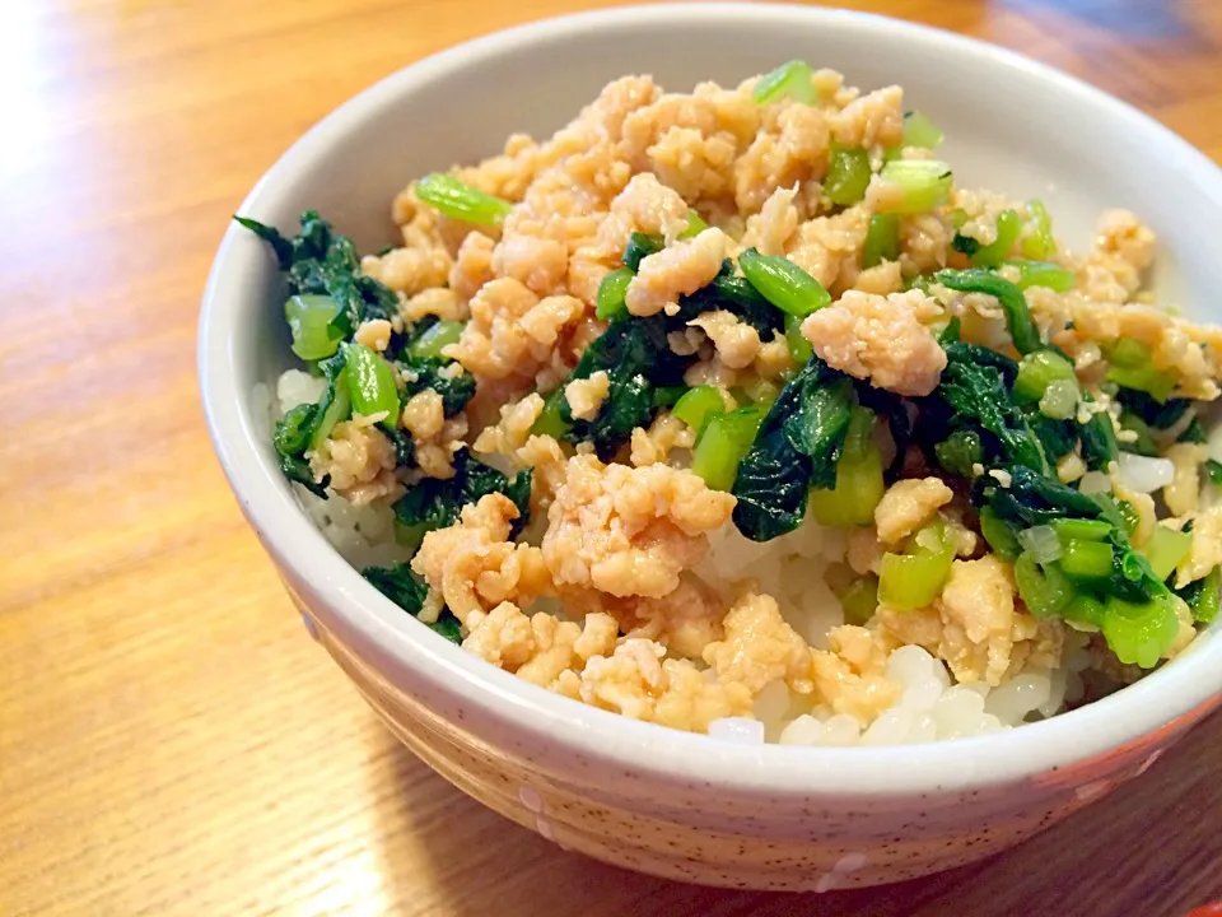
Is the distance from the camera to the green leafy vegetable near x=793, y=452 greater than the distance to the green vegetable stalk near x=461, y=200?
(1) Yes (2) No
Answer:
2
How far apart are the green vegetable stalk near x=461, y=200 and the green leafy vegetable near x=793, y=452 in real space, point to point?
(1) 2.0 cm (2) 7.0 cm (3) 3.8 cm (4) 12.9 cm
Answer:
2
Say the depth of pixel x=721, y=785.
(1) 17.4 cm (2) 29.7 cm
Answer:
1
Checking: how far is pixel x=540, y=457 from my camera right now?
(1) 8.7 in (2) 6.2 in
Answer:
1
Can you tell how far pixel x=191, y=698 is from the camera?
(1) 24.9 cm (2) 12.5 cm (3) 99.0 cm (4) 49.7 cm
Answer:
1
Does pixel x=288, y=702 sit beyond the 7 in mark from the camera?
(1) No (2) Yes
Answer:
2
